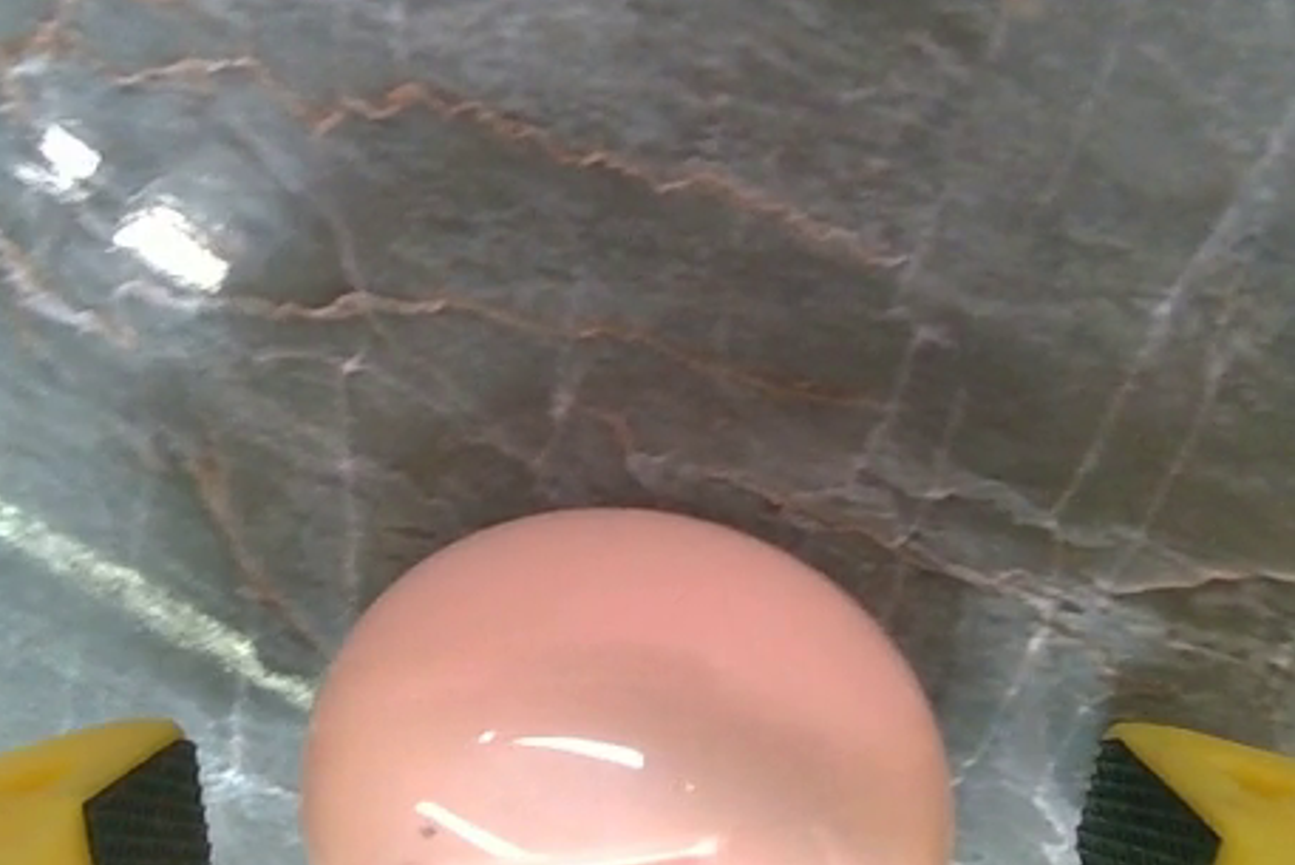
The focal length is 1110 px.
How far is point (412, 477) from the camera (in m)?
0.089
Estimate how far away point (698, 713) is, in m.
0.074
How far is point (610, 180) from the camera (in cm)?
7.6
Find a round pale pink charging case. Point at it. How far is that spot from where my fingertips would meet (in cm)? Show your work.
Where the fingertips would meet: pixel (642, 773), depth ~ 9.3 cm
Round pale pink charging case: pixel (630, 804), depth ~ 7.5 cm
Forward = object depth - fingertip depth = 7.5 - 9.3 = -1.8 cm
Right of the fingertips ~ -0.1 cm
Down from the fingertips ~ -0.5 cm
Straight-line distance = sqrt(forward**2 + right**2 + down**2) = sqrt((-1.8)**2 + (-0.1)**2 + (-0.5)**2) = 1.9 cm
